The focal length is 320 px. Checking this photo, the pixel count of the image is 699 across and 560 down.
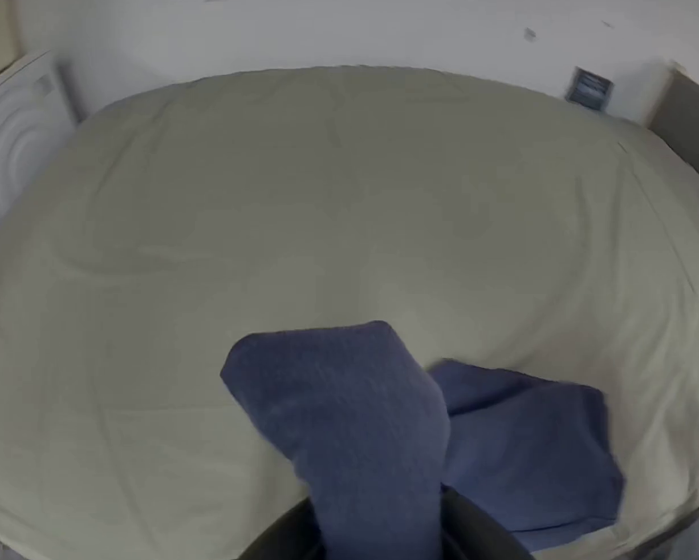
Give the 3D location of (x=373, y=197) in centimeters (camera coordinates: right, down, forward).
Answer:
(2.9, -10.8, 41.8)

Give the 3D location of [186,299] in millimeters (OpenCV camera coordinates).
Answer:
(-178, 16, 328)

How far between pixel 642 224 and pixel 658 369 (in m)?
0.31

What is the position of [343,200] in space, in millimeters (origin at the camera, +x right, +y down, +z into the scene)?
(-9, -103, 415)

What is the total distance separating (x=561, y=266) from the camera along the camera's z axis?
352 millimetres

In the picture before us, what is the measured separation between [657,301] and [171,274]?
2.137ft

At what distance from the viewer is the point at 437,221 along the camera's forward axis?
392mm

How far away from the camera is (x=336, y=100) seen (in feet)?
2.09

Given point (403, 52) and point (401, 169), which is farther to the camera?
point (403, 52)

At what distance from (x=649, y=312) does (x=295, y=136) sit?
0.61 metres

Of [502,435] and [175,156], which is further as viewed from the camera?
[175,156]

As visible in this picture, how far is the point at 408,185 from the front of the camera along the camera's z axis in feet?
1.43

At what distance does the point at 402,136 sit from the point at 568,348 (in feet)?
1.39

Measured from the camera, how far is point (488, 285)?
333 millimetres

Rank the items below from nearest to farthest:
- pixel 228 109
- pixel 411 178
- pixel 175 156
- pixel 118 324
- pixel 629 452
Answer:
pixel 629 452 < pixel 118 324 < pixel 411 178 < pixel 175 156 < pixel 228 109

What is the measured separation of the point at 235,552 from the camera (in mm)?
184

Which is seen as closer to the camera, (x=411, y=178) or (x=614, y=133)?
(x=411, y=178)

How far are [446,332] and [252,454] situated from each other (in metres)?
0.21

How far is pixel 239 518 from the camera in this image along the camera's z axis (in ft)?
0.66

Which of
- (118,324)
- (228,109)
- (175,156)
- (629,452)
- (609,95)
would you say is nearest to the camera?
(629,452)

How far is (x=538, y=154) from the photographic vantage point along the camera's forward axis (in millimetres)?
523

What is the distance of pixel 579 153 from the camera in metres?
0.55

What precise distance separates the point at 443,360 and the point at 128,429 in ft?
1.02
